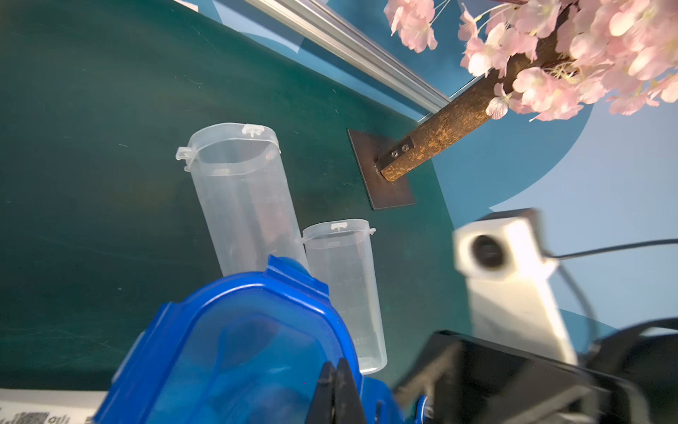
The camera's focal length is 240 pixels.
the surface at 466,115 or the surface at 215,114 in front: the surface at 215,114
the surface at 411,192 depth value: 47 cm
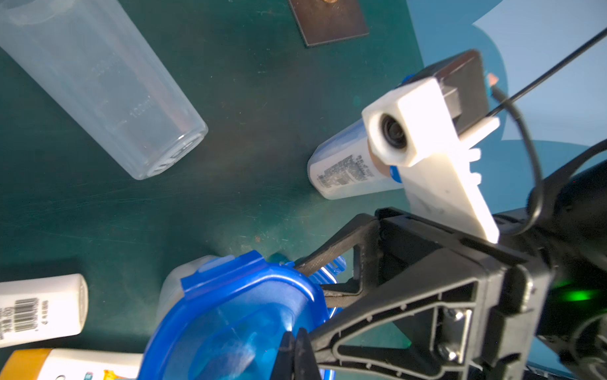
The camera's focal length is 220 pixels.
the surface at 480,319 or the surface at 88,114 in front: the surface at 480,319
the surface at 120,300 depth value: 17 cm
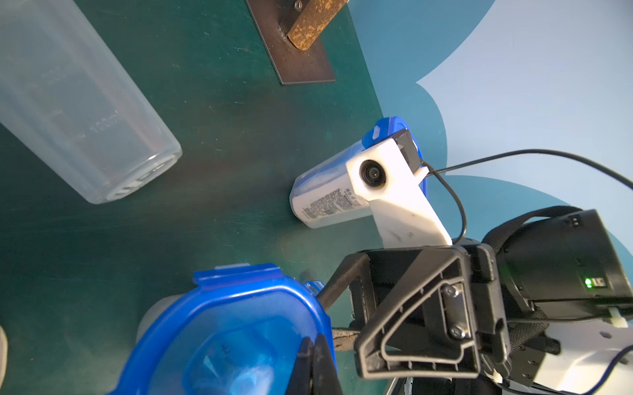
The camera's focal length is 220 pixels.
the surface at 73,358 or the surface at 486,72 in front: the surface at 73,358
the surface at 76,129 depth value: 11 cm
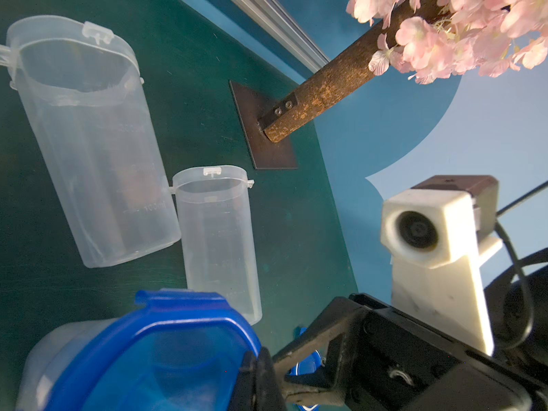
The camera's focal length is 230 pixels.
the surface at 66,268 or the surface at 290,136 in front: the surface at 66,268
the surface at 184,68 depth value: 29 cm
